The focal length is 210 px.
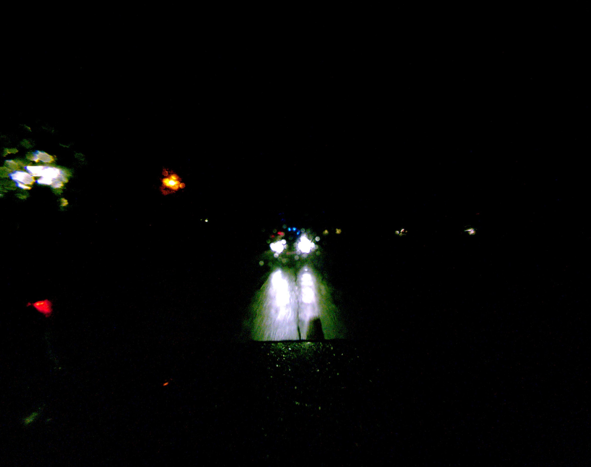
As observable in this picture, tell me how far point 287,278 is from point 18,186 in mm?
46373

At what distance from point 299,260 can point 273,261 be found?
1616 mm

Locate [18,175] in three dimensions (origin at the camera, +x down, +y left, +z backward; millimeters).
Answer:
(-9024, 41405, -30853)

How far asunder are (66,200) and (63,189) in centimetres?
441

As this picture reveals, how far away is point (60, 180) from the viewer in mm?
34672

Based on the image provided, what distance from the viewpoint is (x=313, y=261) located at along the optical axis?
1164 cm

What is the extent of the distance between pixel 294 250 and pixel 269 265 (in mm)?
1563

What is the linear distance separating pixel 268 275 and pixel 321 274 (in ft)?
7.05

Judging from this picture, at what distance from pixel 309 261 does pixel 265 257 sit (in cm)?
433

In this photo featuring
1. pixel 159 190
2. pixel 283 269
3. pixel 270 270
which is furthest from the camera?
pixel 159 190

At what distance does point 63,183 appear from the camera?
1390 inches

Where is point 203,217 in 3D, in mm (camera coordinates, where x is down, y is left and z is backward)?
(-2244, 11454, -25510)

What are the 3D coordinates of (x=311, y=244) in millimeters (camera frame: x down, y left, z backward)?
(1222, -2071, -29919)

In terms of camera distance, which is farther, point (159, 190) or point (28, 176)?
point (159, 190)

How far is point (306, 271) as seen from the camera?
889cm

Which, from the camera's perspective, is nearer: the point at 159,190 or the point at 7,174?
the point at 7,174

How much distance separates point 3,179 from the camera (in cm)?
2974

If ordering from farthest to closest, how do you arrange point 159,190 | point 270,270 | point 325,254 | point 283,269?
1. point 159,190
2. point 325,254
3. point 283,269
4. point 270,270

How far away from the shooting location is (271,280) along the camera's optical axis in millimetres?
7667

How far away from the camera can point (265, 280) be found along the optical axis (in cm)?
760

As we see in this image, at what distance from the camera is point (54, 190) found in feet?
110

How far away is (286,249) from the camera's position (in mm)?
11201

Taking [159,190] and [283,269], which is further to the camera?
[159,190]
